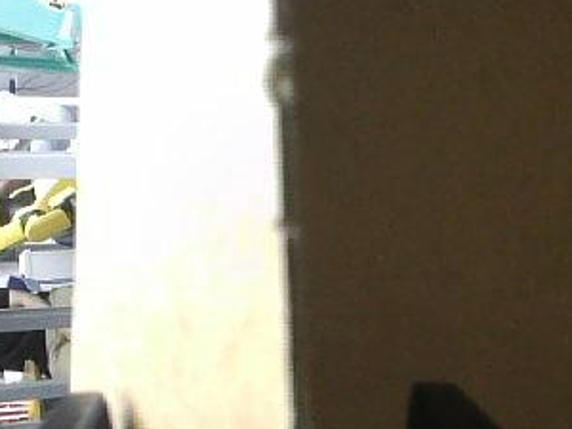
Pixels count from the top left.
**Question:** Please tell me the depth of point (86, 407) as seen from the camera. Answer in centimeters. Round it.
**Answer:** Roughly 11cm.

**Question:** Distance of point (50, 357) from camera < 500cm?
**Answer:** Yep.

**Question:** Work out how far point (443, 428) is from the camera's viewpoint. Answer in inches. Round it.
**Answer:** Roughly 4in.

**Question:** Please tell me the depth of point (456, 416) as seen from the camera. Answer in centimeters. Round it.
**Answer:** Roughly 11cm.

